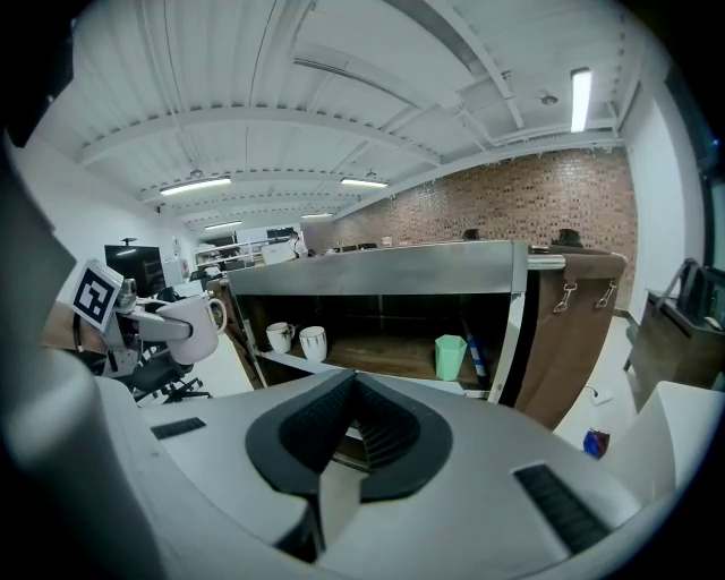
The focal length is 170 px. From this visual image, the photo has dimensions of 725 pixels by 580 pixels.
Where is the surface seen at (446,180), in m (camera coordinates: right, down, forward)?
(1.757, -2.183, 2.913)

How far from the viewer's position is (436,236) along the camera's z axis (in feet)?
11.157

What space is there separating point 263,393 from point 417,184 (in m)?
4.278

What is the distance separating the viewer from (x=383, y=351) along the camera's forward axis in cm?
50.7

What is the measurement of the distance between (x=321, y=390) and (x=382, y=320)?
67.9cm

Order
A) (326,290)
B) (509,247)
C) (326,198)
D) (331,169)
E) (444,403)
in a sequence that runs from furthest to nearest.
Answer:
(326,198), (331,169), (326,290), (509,247), (444,403)

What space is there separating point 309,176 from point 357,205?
1954 mm

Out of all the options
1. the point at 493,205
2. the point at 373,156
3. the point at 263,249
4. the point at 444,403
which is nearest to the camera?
the point at 444,403

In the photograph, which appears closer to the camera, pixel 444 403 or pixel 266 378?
pixel 444 403

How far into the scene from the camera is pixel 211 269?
3257 mm

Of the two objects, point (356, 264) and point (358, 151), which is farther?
point (358, 151)

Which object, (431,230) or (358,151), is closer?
(358,151)

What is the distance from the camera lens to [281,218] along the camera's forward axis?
15.678 feet

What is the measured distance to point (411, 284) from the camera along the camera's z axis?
27.2 cm

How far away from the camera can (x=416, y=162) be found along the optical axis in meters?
3.000

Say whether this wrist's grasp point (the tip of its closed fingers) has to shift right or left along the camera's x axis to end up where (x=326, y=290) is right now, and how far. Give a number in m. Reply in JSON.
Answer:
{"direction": "left", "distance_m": 0.059}

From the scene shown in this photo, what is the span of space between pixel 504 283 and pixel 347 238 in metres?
5.563

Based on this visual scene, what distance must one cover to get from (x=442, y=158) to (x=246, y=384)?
4738mm

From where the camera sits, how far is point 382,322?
28.44 inches

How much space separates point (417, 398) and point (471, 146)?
3970 mm

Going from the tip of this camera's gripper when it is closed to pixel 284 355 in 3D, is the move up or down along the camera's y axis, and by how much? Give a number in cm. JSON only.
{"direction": "down", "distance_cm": 17.4}

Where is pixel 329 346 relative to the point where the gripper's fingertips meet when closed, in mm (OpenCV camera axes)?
(-101, 149, 470)

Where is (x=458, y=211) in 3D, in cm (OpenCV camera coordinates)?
(192.5, -151.5, 292.3)

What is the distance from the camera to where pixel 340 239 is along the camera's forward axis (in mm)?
5734

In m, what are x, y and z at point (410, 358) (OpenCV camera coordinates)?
(0.143, 0.198, 0.453)

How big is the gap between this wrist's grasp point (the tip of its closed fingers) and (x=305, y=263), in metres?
0.274

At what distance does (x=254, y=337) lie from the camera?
0.565 m
